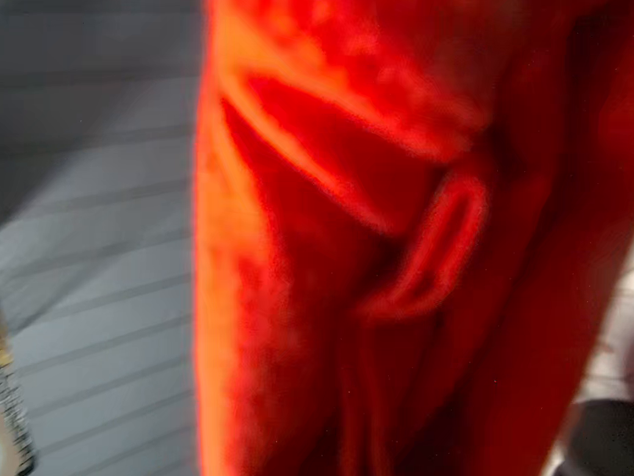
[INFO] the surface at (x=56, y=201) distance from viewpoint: 37.8 centimeters
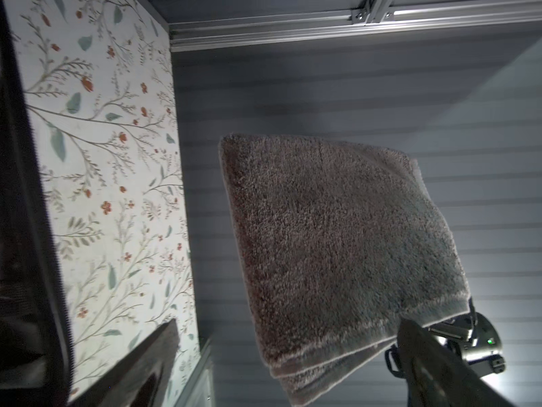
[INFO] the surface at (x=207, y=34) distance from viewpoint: 54.4 centimeters
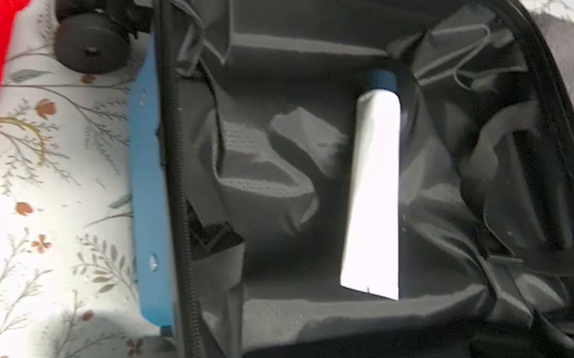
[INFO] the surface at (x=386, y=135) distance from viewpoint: 39.1 centimeters
